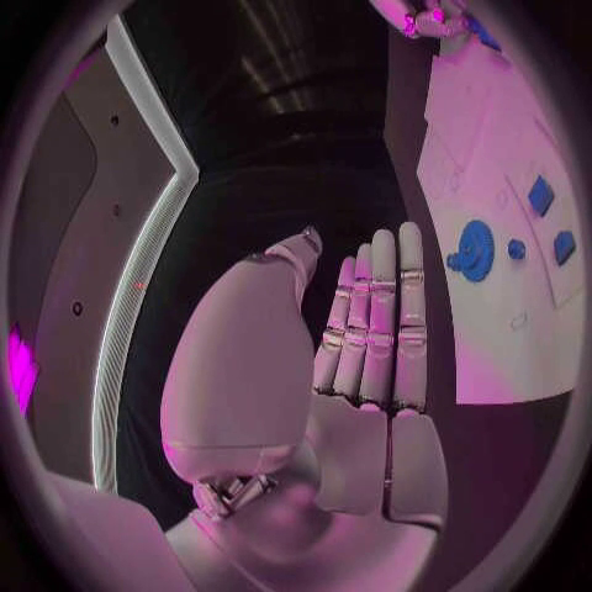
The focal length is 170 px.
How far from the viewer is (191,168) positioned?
128.9cm

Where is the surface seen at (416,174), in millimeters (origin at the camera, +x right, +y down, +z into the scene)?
(287, -238, 301)

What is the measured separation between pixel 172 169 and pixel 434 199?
1.866 m

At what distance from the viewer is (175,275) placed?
92.1 cm

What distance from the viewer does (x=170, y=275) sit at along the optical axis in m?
0.948

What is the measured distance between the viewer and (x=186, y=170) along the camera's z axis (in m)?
1.248

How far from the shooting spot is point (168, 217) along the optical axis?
113.2cm

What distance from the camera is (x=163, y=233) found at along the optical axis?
3.608ft

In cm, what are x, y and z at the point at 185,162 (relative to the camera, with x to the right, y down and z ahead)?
(-111.2, -107.1, 122.5)

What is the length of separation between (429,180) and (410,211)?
150mm

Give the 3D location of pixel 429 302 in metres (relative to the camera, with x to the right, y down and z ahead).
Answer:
(0.270, 0.009, 0.277)

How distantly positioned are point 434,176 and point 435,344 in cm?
25.1

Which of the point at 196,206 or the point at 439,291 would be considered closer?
the point at 439,291

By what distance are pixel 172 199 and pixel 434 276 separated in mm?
1786

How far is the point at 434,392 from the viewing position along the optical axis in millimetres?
224

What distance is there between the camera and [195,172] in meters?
1.325

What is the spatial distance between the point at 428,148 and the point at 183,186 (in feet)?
5.868

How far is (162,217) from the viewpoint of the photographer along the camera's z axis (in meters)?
1.086

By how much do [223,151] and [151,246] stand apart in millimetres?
890

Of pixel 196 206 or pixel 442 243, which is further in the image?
pixel 196 206
